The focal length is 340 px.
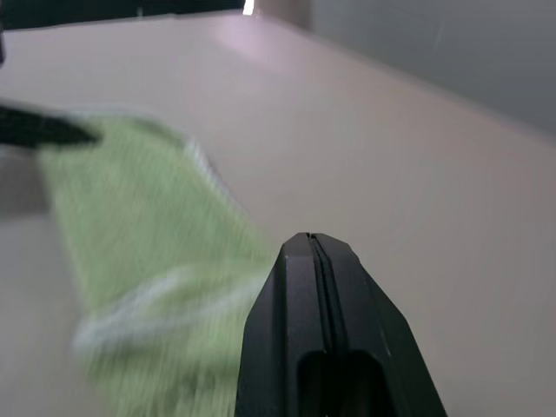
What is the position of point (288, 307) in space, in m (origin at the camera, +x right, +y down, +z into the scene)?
(0.003, 0.019, 0.064)

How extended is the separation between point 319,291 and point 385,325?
1.4 cm

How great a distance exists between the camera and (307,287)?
0.224 feet

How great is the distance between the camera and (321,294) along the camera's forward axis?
6.8 cm

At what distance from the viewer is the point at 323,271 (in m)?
0.073

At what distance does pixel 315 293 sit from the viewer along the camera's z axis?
0.221 feet

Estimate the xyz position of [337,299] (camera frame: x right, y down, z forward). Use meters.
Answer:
(0.012, 0.018, 0.067)

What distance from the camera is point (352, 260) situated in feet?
0.251

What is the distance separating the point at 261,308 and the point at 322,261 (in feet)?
0.055

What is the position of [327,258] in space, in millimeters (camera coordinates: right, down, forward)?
(12, 11, 77)

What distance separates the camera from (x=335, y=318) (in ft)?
0.208

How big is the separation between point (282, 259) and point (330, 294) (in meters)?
0.014

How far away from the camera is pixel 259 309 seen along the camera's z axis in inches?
2.76

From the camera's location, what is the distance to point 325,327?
0.063 meters

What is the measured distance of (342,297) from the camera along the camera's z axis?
0.066 metres

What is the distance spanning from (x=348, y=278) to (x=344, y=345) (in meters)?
0.015
